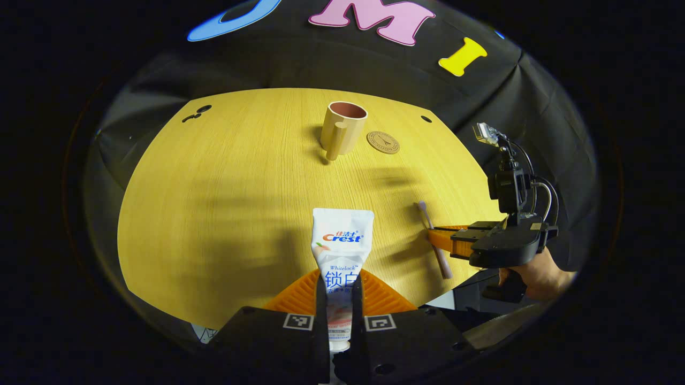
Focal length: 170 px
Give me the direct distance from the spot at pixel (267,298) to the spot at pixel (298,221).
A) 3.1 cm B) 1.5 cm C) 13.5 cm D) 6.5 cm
C
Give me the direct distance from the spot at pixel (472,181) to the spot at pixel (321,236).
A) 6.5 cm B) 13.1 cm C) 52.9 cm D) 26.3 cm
C
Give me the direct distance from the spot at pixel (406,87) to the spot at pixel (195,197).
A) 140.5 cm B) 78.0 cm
B
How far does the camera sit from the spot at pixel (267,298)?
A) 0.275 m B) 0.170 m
B
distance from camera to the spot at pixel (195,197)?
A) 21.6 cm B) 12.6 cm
A
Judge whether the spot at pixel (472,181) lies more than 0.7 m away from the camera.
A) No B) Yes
A
